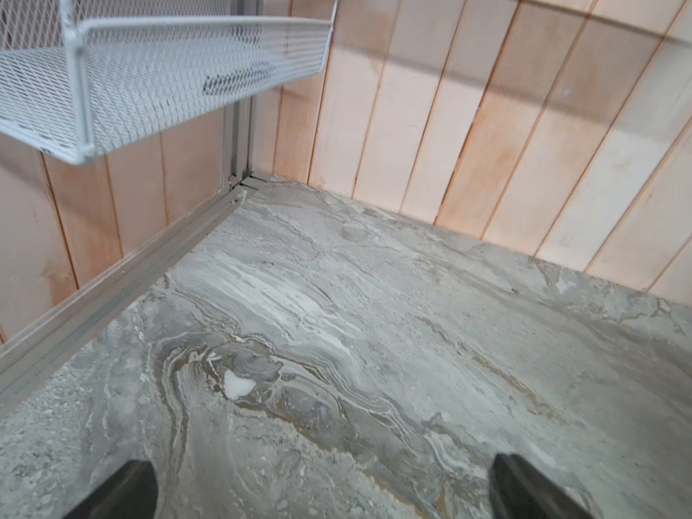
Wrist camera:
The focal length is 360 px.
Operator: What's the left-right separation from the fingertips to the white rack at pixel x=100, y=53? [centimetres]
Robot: 8 cm left
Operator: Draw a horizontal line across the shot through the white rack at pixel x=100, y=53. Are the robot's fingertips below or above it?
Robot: below
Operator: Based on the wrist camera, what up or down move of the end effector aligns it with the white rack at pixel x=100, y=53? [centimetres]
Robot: 10 cm up
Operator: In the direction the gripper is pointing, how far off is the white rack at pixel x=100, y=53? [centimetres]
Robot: ~8 cm
